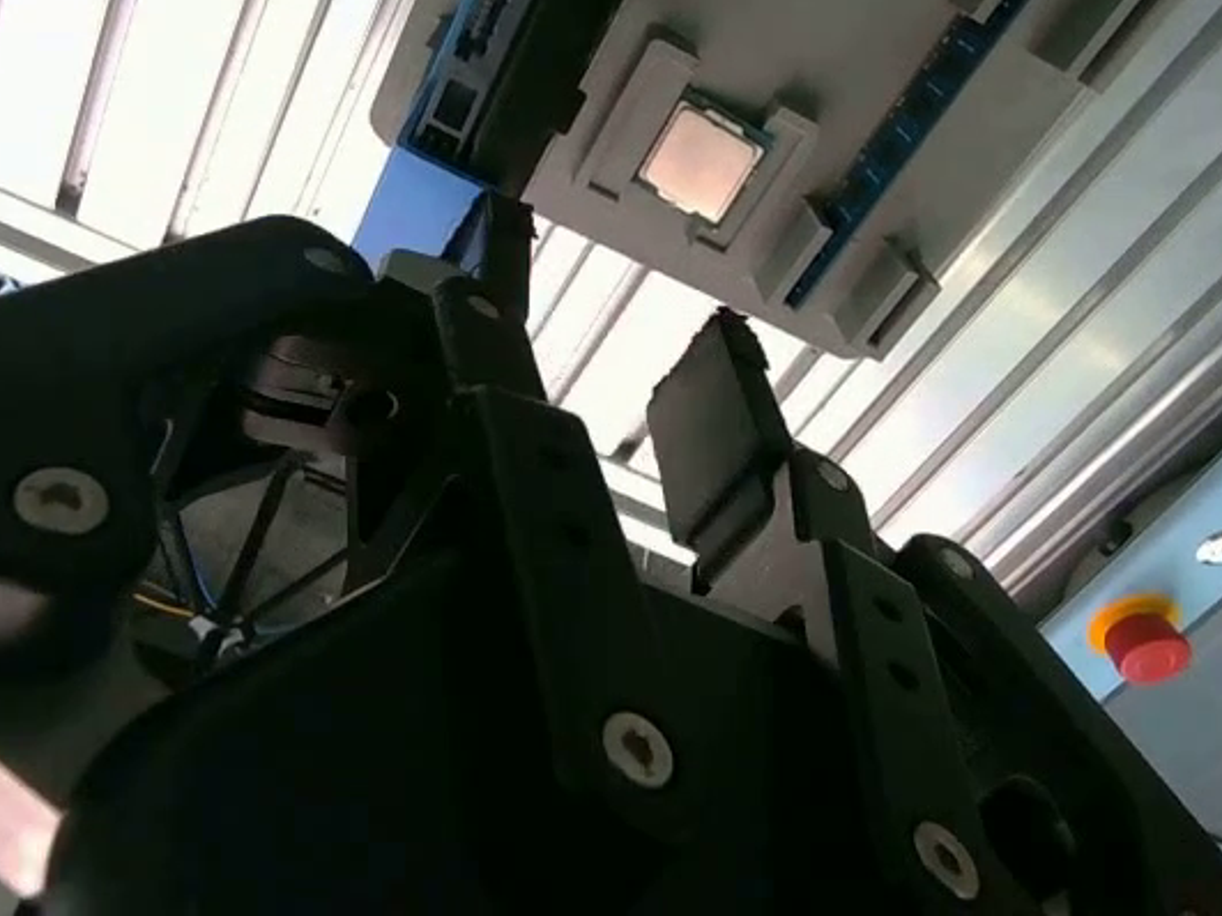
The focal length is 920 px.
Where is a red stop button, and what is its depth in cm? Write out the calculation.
Location: (1147, 650)
Endpoints: (1114, 664), (1177, 632)
Size in the image = √((1177 − 1114)² + (664 − 632)²) = 71 px
Physical size ≈ 2.8 cm
Depth = focal length × physical size / size in the image = 920 × 2.8 / 71 = 36.3 cm
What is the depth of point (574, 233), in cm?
34.0
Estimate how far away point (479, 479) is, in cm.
8.5
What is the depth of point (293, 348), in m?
0.106
